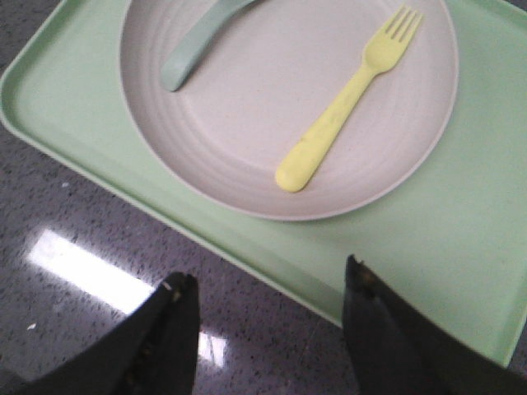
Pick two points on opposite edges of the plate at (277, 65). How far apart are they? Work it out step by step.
Real size ≈ 20.5 cm
Edges: (129, 110), (451, 110)
Size in pixels = 451 - 129 = 322 px
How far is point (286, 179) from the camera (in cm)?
27.1
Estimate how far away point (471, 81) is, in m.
0.301
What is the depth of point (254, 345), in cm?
26.0
